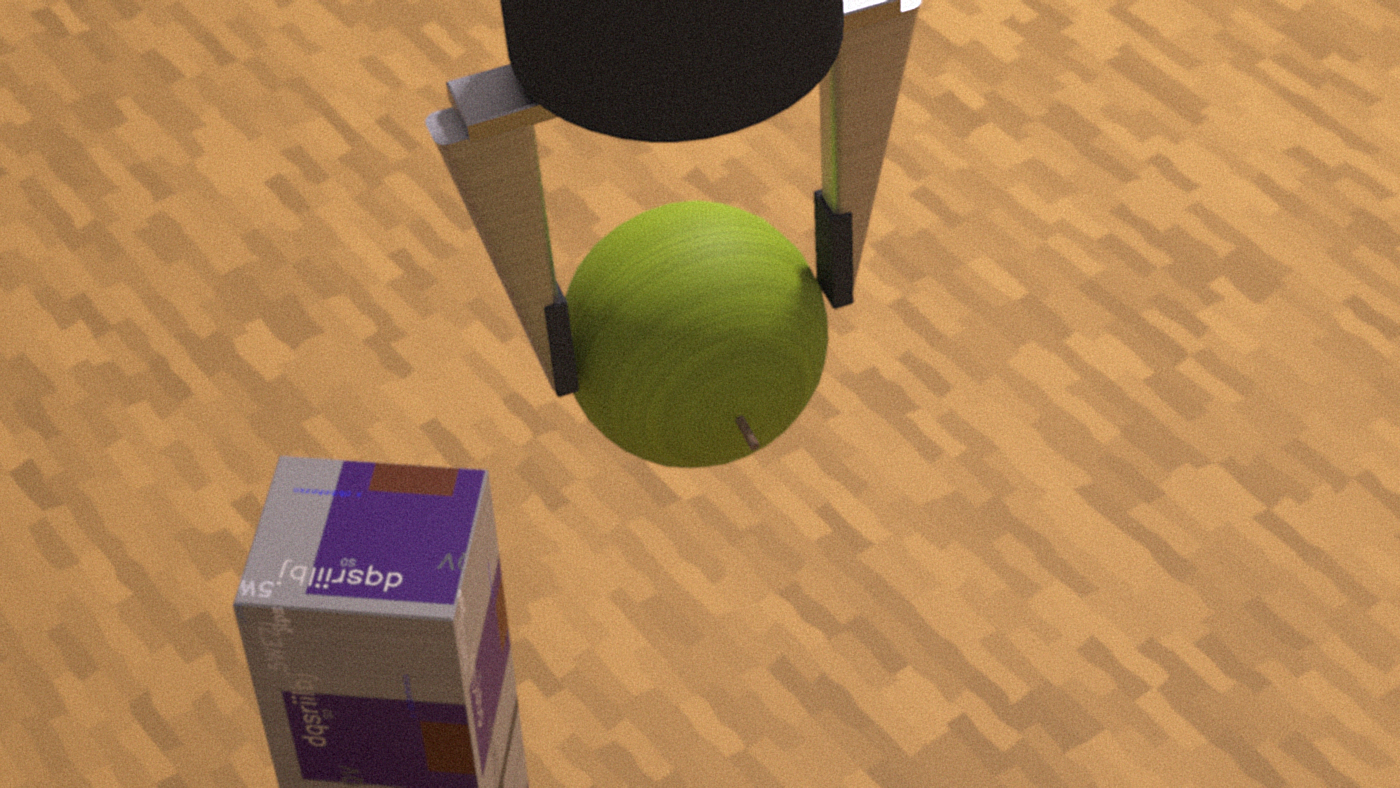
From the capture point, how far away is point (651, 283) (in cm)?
60.4

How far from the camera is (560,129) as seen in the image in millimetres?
1228

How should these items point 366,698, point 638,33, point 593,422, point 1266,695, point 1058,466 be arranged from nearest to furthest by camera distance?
1. point 638,33
2. point 593,422
3. point 366,698
4. point 1266,695
5. point 1058,466

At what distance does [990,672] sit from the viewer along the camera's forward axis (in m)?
0.985

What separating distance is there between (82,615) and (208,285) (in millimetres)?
200

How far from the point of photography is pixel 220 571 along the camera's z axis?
1.032m

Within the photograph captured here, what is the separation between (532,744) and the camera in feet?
3.169

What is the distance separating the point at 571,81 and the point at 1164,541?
1.860ft

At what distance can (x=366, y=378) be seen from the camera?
43.66 inches

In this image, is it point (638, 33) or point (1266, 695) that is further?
point (1266, 695)

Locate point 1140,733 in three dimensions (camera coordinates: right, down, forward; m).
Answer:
(0.173, 0.133, 0.963)

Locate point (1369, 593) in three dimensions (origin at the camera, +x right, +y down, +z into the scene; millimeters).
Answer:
(275, 82, 1009)

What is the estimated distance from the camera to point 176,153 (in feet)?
4.009

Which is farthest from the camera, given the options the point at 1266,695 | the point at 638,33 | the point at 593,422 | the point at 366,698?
the point at 1266,695

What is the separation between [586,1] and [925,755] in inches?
20.29

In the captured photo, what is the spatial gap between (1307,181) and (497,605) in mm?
529

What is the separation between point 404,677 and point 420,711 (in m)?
0.018

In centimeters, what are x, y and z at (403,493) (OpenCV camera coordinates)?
(-9.7, 3.3, 80.4)

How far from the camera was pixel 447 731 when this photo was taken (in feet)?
2.657

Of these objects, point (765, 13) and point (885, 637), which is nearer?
point (765, 13)

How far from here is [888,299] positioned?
44.75 inches

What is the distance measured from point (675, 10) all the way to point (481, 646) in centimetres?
36.2
